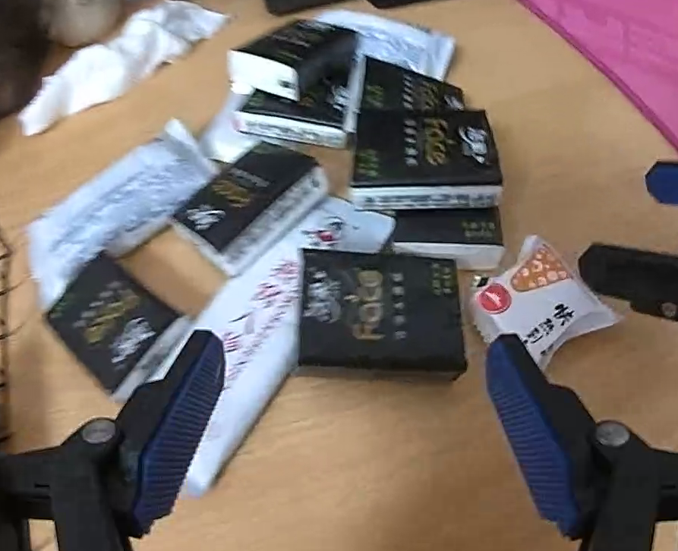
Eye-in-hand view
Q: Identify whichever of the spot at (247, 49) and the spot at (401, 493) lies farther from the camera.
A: The spot at (247, 49).
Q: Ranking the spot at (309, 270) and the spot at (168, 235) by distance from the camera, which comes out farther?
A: The spot at (168, 235).
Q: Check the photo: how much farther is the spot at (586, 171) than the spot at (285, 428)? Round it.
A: Around 5 centimeters.
